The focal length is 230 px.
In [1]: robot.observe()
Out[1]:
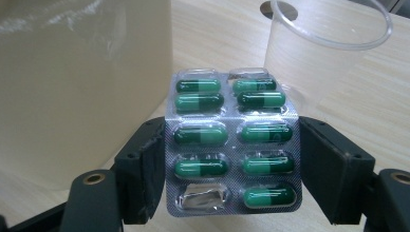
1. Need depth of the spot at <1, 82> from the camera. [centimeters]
8.5
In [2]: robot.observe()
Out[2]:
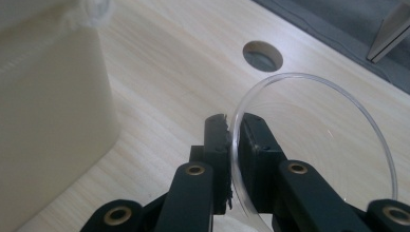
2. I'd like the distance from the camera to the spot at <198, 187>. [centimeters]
6.3
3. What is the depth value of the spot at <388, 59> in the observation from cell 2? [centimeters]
134.4
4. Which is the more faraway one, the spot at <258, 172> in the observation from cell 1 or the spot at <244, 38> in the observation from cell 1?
spot at <244, 38> in the observation from cell 1
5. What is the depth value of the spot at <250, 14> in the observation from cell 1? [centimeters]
28.7
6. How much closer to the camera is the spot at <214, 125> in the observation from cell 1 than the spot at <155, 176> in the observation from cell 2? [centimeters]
9.9
